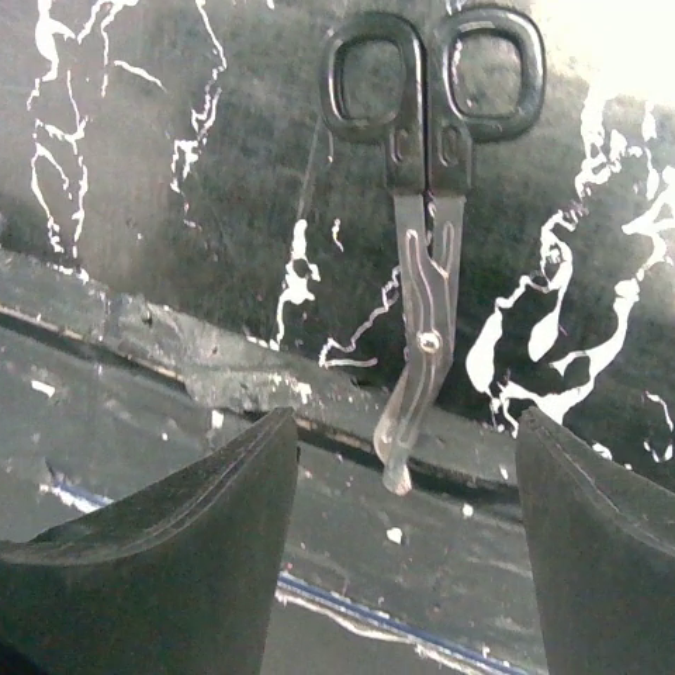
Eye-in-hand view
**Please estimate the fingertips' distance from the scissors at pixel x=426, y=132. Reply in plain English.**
From the fingertips, the distance to the scissors at pixel x=426, y=132 comes to 8.0cm.

